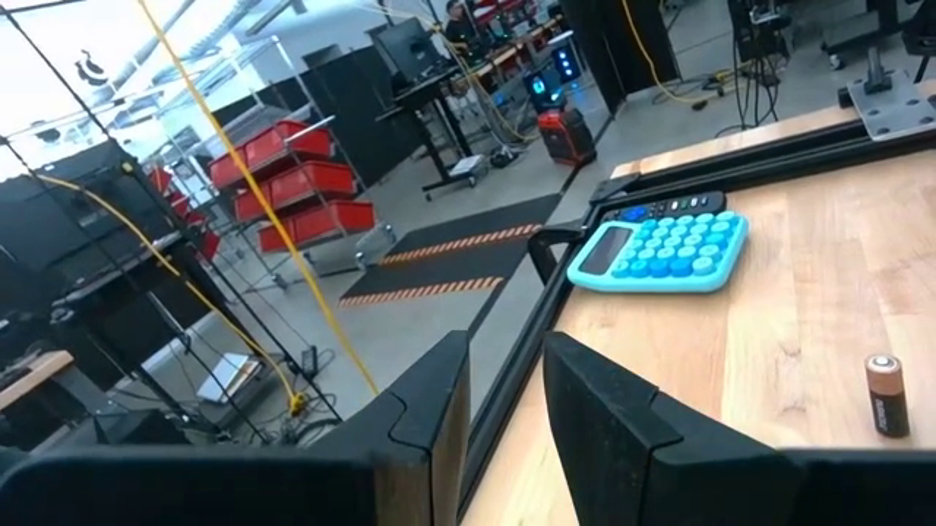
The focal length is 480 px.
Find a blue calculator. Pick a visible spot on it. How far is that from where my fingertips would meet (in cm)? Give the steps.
Where the fingertips would meet: at (515, 350), depth ≈ 11.0 cm
Blue calculator: at (670, 254), depth ≈ 43.7 cm
Forward = object depth − fingertip depth = 43.7 − 11.0 = 32.7 cm
Right of the fingertips ≈ 17.4 cm
Down from the fingertips ≈ -3.1 cm
Straight-line distance = √(forward² + right² + down²) = √(32.7² + 17.4² + (-3.1)²) = 37.2 cm
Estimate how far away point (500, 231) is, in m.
3.092
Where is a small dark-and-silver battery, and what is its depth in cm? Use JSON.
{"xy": [882, 366], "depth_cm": 23.4}
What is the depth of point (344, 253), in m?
4.107
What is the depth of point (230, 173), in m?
3.726
